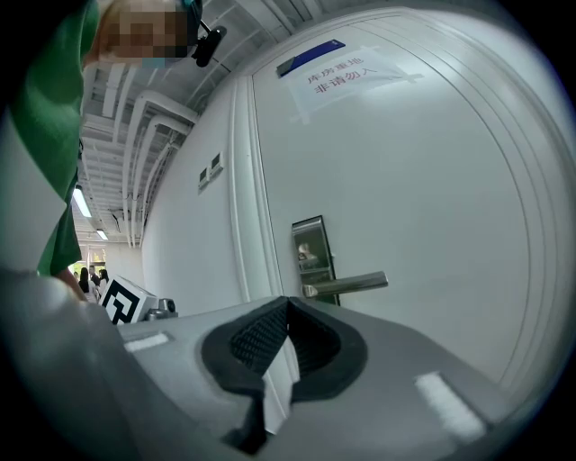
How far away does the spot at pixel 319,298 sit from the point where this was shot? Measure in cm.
Around 23.9 centimetres
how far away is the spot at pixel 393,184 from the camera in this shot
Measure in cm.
Around 19.6 centimetres
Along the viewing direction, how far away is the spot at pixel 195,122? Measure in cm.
Around 80.0 centimetres
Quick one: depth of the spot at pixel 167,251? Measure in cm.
Around 85.6 centimetres
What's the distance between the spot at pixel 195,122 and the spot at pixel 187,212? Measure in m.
Around 0.825 metres
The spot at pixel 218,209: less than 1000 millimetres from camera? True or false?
True
